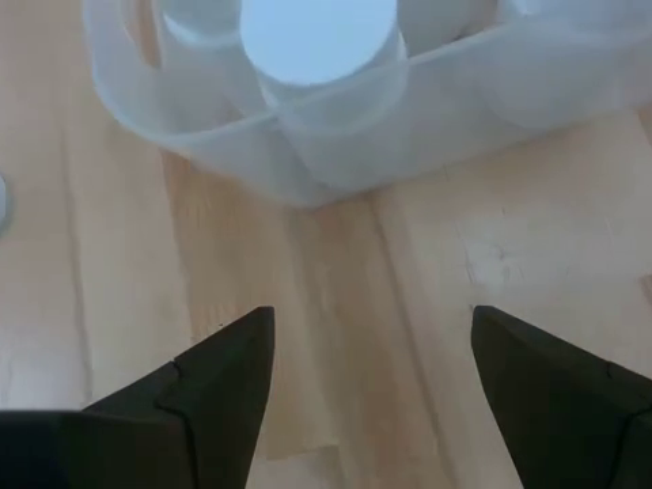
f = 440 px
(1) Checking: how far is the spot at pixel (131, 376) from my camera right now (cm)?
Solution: around 16.7 cm
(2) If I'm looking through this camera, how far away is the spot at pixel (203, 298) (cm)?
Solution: around 16.9 cm
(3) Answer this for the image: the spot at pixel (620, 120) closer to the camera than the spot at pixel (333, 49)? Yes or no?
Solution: no
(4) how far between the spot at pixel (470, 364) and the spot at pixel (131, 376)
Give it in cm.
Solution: around 12.4 cm
